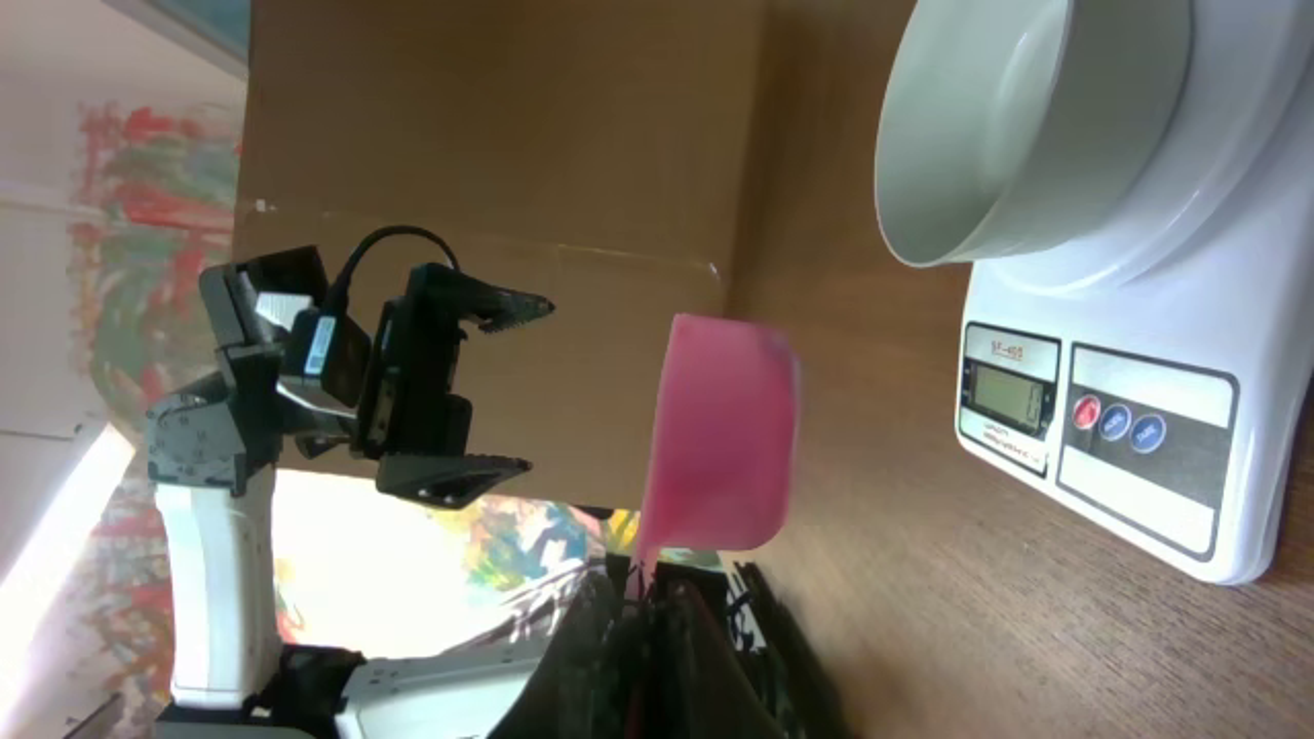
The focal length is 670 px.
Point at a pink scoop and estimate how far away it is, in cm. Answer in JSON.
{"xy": [727, 393], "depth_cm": 10.9}
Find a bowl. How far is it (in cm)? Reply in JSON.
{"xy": [1083, 79], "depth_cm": 17.6}
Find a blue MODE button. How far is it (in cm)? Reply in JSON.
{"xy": [1146, 430], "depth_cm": 21.3}
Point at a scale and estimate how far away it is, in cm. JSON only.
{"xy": [1138, 349], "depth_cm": 21.5}
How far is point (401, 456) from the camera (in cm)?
36.7
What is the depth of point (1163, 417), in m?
0.206
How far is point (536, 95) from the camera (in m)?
0.979
